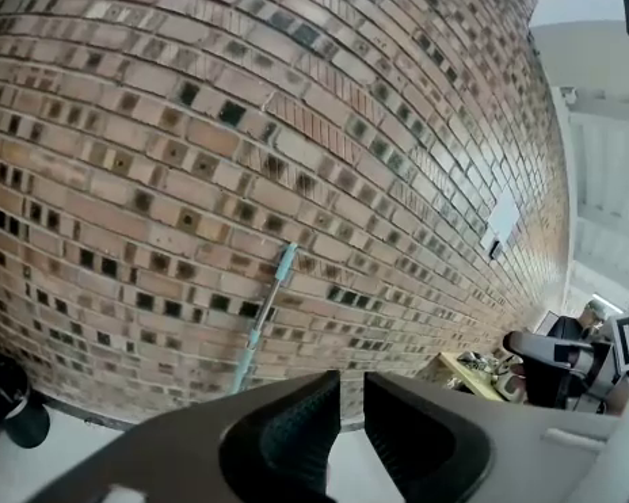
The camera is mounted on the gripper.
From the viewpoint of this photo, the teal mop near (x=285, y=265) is 51.9 centimeters away.
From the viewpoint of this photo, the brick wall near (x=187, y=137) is 38.4 centimeters away.
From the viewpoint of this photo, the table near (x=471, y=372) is 89.4 centimeters away.
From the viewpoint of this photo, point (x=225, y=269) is 50.1 centimeters away.
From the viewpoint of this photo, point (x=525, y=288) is 121.0 centimeters away.
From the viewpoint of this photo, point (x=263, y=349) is 61.7 centimeters away.
